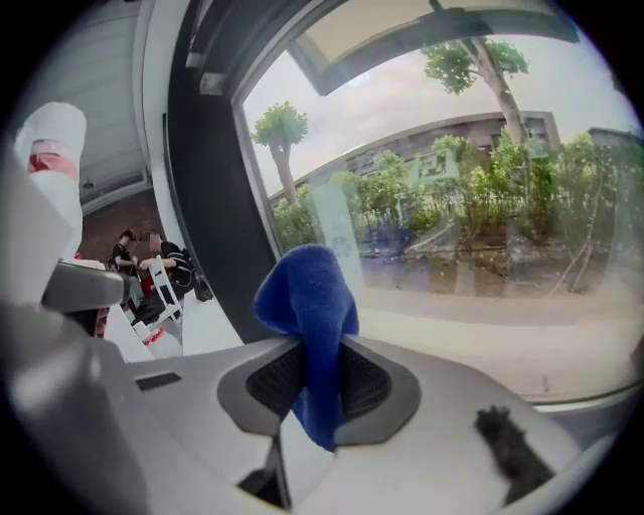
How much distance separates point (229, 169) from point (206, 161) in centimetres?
3.9

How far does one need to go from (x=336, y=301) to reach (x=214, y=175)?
25.5cm

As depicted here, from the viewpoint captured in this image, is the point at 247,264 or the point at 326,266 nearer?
the point at 326,266

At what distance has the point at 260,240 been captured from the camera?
0.820 feet

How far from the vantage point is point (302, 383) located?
0.089 m

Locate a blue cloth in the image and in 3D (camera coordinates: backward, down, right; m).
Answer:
[309, 323], at (-0.089, 0.040, -0.009)

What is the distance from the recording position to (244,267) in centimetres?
23.9

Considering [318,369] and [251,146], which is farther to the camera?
[251,146]

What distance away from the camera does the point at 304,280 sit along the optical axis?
9.9cm

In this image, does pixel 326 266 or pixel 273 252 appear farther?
pixel 273 252

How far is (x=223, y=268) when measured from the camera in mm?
228

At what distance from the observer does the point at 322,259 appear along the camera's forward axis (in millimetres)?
106

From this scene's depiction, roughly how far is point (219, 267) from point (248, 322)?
117 millimetres

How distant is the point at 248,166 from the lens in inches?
8.75

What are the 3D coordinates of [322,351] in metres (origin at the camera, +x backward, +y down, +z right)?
(-0.083, 0.057, -0.001)

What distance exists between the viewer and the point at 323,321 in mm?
88

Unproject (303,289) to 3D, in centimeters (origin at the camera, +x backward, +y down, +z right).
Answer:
(-9.8, 2.1, -1.4)

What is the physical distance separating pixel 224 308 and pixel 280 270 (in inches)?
8.86
